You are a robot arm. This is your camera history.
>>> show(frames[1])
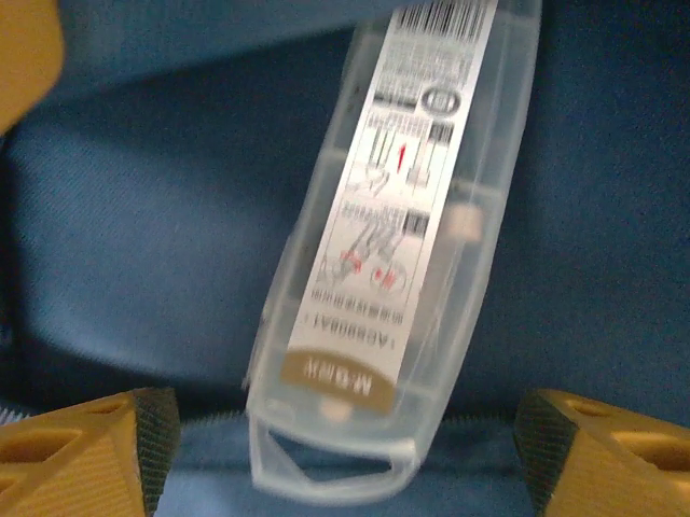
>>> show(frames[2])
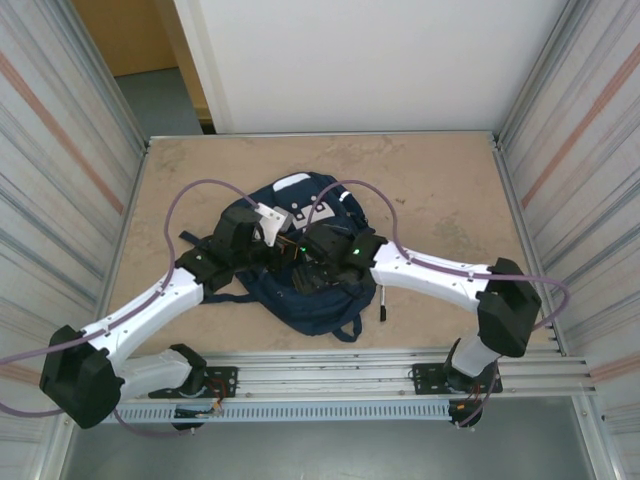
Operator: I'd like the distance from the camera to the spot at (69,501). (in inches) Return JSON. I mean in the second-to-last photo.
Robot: {"value_in": 2.4}
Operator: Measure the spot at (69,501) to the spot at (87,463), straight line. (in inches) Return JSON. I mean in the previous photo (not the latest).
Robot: {"value_in": 0.2}
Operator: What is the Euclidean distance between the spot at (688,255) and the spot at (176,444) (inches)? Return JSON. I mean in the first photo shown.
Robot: {"value_in": 5.6}
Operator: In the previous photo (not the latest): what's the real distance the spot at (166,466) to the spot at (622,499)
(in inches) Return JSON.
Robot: {"value_in": 3.4}
